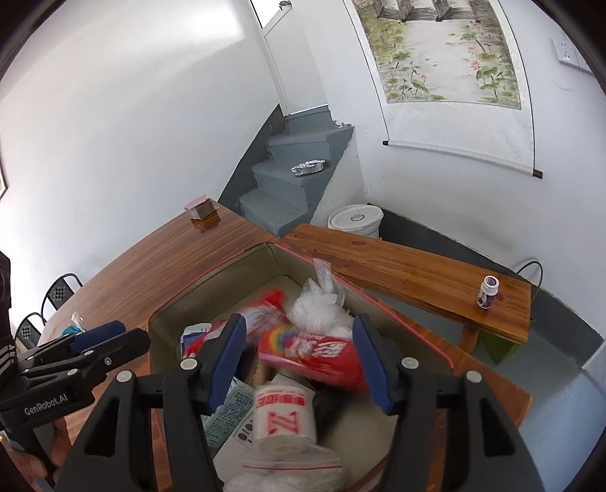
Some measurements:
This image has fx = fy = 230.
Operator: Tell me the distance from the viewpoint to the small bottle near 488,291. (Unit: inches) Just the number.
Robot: 17.1
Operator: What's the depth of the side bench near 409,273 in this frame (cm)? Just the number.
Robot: 66.1
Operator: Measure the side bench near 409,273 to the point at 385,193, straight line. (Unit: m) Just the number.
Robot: 0.771
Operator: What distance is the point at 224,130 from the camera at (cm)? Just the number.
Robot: 168.5
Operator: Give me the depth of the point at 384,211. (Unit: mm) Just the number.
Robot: 1340
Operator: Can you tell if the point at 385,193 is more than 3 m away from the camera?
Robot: no
